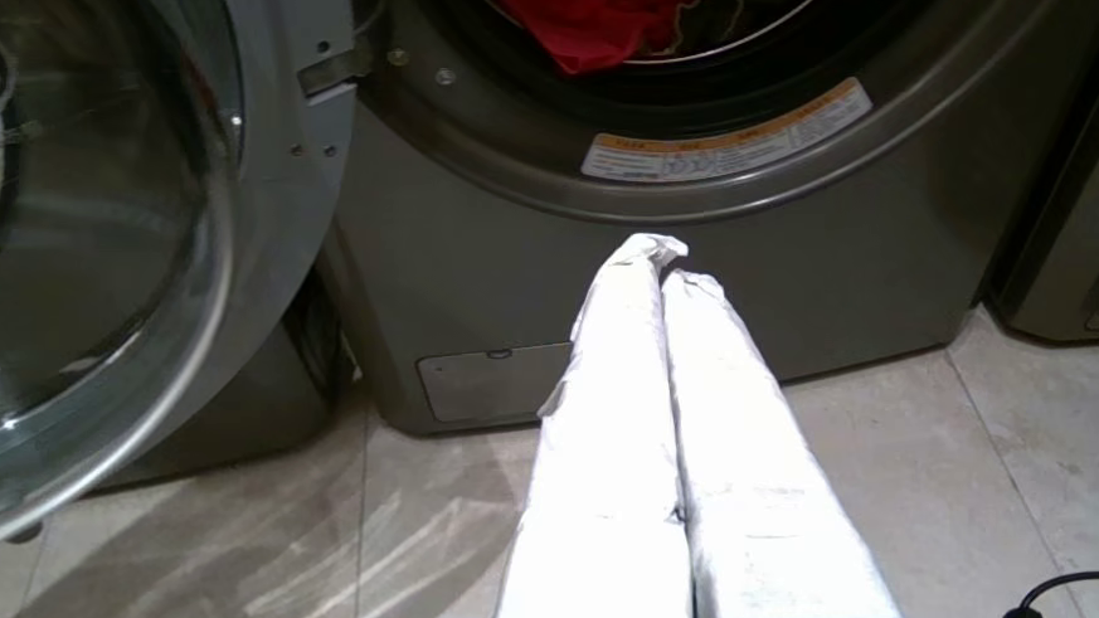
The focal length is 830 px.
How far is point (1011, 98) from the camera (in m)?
0.651
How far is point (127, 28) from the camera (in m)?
0.390
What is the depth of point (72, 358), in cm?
46.3
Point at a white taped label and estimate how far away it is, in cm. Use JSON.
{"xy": [625, 157], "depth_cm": 66.2}
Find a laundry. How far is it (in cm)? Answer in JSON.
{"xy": [597, 9], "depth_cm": 72.1}
